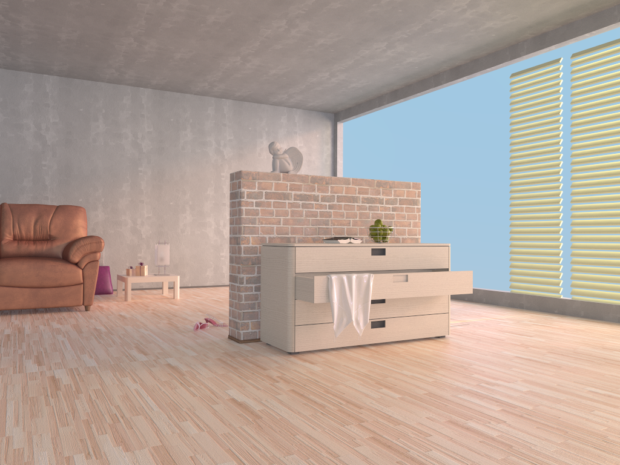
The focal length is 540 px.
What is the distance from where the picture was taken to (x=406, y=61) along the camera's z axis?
5.54 m

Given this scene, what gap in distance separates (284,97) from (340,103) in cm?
80

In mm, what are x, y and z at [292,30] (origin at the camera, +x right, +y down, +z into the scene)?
(-152, -1779, 4729)

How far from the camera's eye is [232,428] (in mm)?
1808

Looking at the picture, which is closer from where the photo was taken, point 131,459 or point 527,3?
point 131,459

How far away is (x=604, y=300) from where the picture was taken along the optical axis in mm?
4299

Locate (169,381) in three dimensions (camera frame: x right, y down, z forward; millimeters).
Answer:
(-628, 666, 2395)

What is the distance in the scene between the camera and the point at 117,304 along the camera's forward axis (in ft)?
16.7

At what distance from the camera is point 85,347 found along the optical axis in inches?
123

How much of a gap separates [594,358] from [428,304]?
954 millimetres

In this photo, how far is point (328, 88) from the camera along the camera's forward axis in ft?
21.4

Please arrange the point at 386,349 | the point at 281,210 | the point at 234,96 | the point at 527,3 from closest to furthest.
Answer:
1. the point at 386,349
2. the point at 281,210
3. the point at 527,3
4. the point at 234,96

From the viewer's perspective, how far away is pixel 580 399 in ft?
7.10

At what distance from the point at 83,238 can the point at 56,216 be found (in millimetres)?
766

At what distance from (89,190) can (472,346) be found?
4.82 meters

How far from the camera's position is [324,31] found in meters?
4.75

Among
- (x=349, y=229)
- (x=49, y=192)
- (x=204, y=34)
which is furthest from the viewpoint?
(x=49, y=192)

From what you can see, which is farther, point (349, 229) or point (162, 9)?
point (162, 9)

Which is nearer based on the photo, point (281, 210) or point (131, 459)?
point (131, 459)

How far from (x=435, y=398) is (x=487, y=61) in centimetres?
414

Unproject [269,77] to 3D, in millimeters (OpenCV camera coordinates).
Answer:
(-466, -1766, 6129)

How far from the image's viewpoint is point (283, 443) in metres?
1.68

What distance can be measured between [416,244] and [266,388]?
4.86ft
